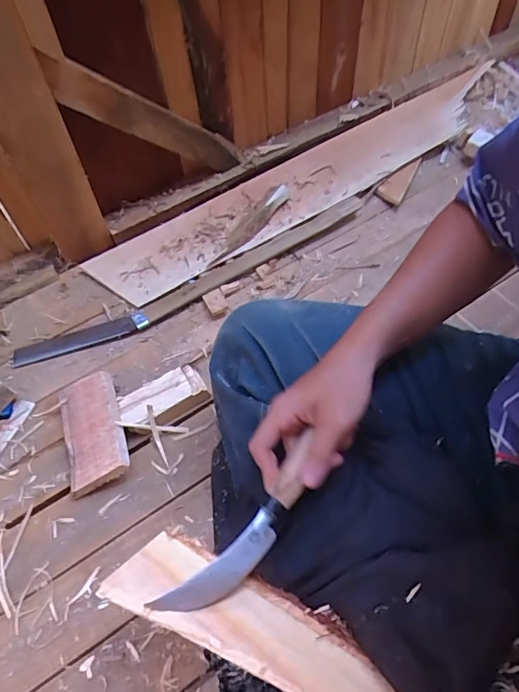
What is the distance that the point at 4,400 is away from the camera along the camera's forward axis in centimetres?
65.7

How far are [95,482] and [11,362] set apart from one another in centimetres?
25.9

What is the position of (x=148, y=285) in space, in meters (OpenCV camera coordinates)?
(-0.180, -0.098, 0.763)

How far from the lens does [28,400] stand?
672 mm

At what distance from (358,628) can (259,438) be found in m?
0.157

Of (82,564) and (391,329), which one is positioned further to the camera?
(82,564)

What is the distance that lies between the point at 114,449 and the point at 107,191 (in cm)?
43.5

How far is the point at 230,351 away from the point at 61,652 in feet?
1.219

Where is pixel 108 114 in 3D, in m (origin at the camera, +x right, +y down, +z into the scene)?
(-0.219, -0.336, 0.688)

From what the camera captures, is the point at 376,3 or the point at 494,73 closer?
the point at 376,3

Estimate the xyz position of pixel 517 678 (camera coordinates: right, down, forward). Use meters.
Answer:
(0.177, 0.228, 0.325)

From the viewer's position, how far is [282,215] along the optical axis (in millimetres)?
812

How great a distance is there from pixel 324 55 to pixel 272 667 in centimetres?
91.6

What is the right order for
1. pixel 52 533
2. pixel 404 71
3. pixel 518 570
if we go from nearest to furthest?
pixel 518 570, pixel 52 533, pixel 404 71

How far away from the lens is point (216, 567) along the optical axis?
1.215 feet

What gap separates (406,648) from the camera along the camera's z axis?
0.325 metres

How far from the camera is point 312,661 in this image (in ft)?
1.102

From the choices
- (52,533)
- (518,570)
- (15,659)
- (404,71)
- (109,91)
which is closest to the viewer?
(518,570)

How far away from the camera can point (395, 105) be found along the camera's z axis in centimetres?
94.6

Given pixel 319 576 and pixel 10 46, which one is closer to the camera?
pixel 319 576

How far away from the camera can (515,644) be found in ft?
1.116

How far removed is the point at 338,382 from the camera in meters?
0.378

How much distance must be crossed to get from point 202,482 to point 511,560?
14.11 inches
